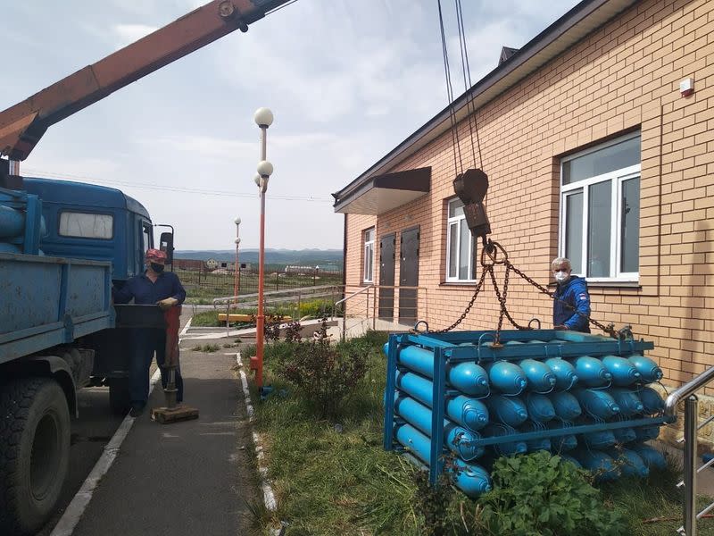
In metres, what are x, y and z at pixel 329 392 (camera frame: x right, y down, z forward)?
(-0.31, 1.40, 5.73)

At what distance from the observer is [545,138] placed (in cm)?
686

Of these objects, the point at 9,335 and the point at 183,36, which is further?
the point at 183,36

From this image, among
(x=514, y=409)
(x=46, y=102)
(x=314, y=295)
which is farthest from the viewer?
(x=314, y=295)

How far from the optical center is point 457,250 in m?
9.71

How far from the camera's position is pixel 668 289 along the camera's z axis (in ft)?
15.8

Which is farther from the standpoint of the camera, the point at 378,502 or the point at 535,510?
the point at 378,502

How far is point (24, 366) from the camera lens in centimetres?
348

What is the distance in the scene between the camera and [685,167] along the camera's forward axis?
469cm

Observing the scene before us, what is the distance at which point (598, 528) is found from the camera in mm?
2809

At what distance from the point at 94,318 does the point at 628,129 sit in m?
5.75

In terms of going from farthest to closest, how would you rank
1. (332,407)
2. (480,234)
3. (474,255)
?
1. (474,255)
2. (332,407)
3. (480,234)

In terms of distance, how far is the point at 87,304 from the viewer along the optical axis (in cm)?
459

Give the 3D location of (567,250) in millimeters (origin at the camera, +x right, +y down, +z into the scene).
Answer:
(2712, -225, 6590)

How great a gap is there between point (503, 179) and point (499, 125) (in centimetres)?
90

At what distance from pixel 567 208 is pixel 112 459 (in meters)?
5.93

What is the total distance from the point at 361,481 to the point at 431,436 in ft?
2.53

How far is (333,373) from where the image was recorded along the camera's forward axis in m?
5.79

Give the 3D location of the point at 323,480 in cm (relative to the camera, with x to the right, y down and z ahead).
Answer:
(-27, 169, 407)

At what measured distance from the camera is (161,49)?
7324 mm

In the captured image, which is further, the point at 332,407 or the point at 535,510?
the point at 332,407

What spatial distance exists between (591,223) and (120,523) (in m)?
5.65

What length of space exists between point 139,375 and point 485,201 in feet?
18.6
